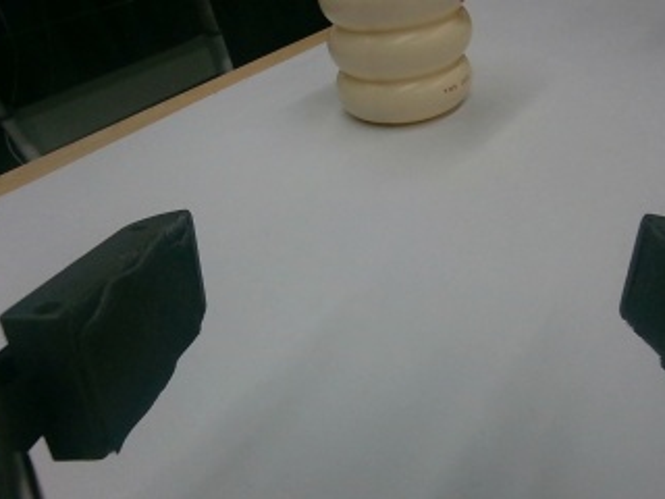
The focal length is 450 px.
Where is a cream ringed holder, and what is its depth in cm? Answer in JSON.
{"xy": [400, 57], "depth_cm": 29.2}
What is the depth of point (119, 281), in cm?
6.8
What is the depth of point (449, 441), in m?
0.15
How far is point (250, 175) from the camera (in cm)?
30.5
